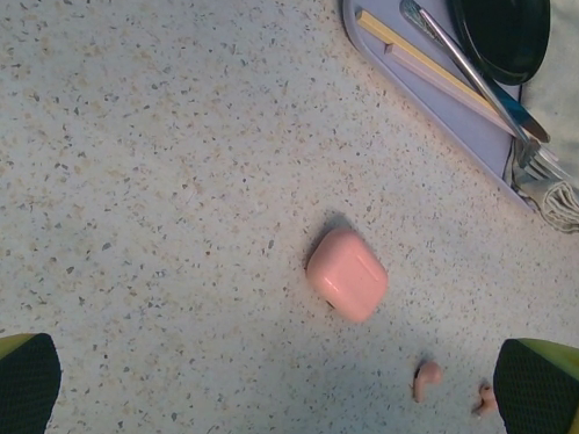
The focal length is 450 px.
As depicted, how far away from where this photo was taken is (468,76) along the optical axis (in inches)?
14.14

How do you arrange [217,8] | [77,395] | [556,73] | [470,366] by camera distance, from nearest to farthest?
[77,395]
[217,8]
[470,366]
[556,73]

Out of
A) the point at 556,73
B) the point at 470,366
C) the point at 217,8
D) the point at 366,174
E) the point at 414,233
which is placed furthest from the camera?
the point at 556,73

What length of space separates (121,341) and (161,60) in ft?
0.461

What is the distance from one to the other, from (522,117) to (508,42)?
0.222 feet

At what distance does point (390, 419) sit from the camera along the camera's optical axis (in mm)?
341

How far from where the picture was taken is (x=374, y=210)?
1.054 feet

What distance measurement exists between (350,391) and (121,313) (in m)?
0.173

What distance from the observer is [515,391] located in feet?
0.295

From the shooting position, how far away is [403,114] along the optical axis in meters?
0.336

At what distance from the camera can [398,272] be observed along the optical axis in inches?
13.36

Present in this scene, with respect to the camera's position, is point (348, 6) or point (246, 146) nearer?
point (246, 146)

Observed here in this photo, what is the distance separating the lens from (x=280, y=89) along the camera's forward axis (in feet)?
0.878

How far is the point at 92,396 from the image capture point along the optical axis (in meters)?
0.211

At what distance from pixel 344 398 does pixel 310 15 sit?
0.826 feet

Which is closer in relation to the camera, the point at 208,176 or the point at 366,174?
the point at 208,176

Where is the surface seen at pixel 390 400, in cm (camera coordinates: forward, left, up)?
(34.0, -7.3, -13.4)

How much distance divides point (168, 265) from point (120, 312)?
33 mm

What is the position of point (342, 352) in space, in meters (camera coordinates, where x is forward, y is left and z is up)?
(0.309, -0.035, -0.090)

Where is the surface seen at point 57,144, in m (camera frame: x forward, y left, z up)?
(0.195, 0.104, 0.032)

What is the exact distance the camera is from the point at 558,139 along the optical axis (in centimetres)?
44.6

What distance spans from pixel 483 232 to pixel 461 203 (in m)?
0.043

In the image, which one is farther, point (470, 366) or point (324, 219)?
point (470, 366)
